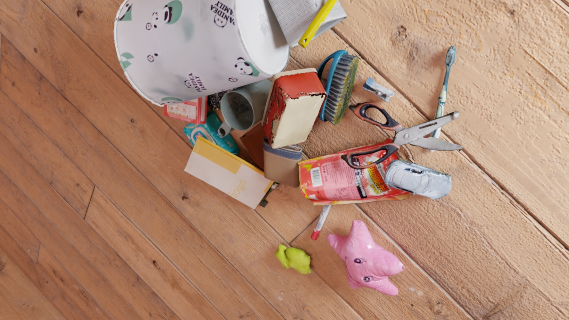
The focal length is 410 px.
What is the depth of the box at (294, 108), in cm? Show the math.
Edges: (304, 68), (283, 146)
Physical size ≈ 15.3 cm
Size in the image = √((304 - 283)² + (146 - 68)²) = 81 px
Distance from the camera = focal length × physical size / size in the image = 410 × 15.3 / 81 = 77.4 cm
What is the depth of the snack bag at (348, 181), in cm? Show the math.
Edges: (299, 183), (398, 158)
Physical size ≈ 20.5 cm
Size in the image = √((398 - 299)² + (183 - 158)²) = 102 px
Distance from the camera = focal length × physical size / size in the image = 410 × 20.5 / 102 = 82.4 cm
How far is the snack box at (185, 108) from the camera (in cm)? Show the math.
Edges: (164, 110), (207, 110)
Physical size ≈ 10.2 cm
Size in the image = 207 - 164 = 43 px
Distance from the camera = focal length × physical size / size in the image = 410 × 10.2 / 43 = 97.3 cm
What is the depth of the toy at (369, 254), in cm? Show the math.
Edges: (334, 234), (394, 296)
Physical size ≈ 18.7 cm
Size in the image = √((394 - 334)² + (296 - 234)²) = 86 px
Distance from the camera = focal length × physical size / size in the image = 410 × 18.7 / 86 = 89.2 cm
